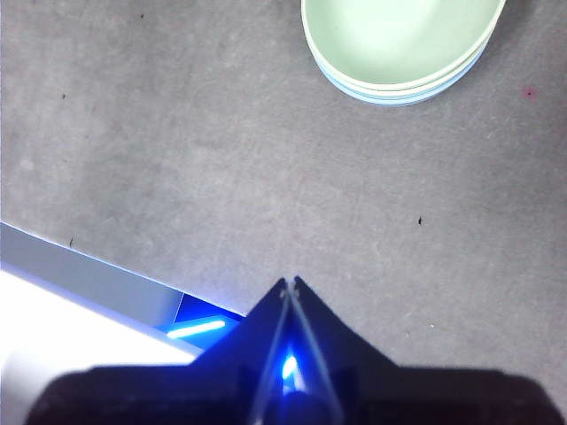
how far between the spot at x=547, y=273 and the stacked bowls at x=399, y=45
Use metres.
0.222 m
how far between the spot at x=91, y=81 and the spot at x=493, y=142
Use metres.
0.399 m
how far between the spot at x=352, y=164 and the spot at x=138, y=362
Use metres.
0.280 m
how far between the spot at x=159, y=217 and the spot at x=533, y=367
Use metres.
0.349 m
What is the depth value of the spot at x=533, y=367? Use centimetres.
It's 30.9 cm away.
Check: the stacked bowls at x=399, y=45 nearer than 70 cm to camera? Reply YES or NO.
YES
